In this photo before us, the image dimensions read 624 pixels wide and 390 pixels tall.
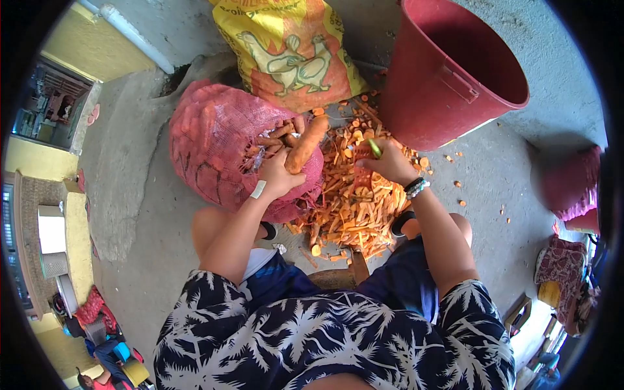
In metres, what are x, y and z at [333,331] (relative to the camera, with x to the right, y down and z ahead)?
(0.028, 0.156, 0.196)

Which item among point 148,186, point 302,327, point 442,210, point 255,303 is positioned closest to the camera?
point 302,327

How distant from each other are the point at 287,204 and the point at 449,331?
1.960 feet

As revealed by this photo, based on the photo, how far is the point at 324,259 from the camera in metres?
0.788

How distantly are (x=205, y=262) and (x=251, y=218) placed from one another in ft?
0.396

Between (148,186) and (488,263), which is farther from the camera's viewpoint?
(148,186)

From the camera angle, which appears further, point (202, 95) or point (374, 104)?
point (374, 104)

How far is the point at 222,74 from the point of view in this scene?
0.898 m

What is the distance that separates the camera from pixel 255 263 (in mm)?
386

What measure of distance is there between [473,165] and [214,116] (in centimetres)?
115.3

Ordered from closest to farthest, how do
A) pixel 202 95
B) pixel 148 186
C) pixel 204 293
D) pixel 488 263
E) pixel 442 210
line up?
pixel 204 293 < pixel 442 210 < pixel 202 95 < pixel 488 263 < pixel 148 186

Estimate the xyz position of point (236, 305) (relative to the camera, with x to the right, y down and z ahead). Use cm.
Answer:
(-9.4, 14.0, 22.0)

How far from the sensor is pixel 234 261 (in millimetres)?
321

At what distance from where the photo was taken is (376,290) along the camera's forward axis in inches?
14.59

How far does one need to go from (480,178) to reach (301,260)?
0.958 meters

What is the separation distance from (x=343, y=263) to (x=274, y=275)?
451 millimetres

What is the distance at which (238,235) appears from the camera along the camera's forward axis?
1.077 feet

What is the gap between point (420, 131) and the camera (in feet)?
1.948

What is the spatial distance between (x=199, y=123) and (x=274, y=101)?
0.294 m

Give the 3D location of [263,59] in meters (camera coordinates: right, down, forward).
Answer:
(-0.155, -0.470, 0.546)

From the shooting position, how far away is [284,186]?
36.9 cm

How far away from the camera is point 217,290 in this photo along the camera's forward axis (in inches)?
9.43

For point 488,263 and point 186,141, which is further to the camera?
point 488,263
